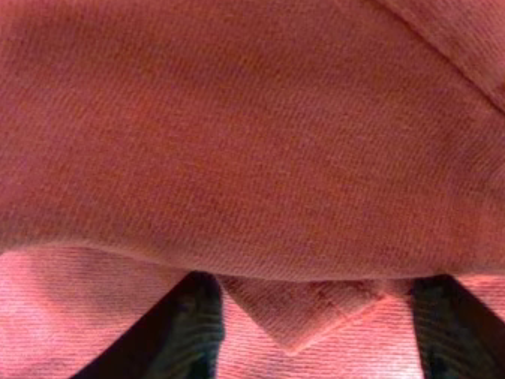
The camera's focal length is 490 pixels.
Compared with the fingertips, the red cloth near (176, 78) sits off to the side by 23 mm left.
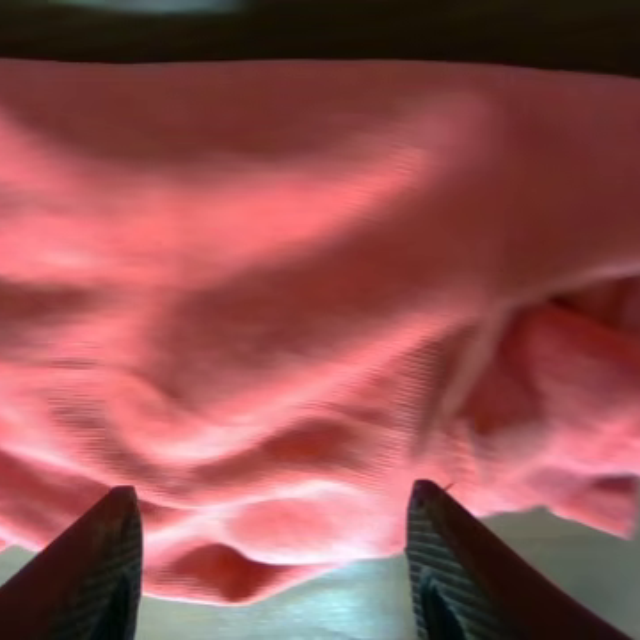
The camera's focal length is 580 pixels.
Compared with the fingertips, the red cloth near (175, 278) sits off to the side by 17 mm left.
